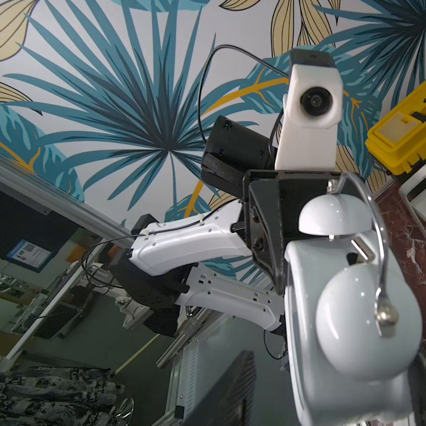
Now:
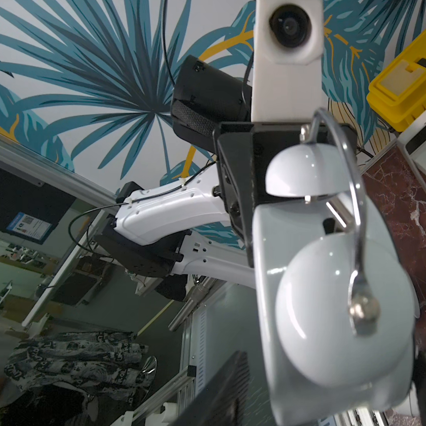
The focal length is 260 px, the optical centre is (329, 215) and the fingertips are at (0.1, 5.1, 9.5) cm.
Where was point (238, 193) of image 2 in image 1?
[268, 230]
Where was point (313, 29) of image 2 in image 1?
[334, 103]
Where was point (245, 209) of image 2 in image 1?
[275, 245]
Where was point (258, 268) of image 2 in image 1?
[298, 291]
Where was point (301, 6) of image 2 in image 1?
[326, 88]
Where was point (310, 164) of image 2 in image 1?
[335, 210]
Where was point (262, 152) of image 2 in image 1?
[285, 196]
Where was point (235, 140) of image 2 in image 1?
[264, 187]
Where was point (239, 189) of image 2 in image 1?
[269, 228]
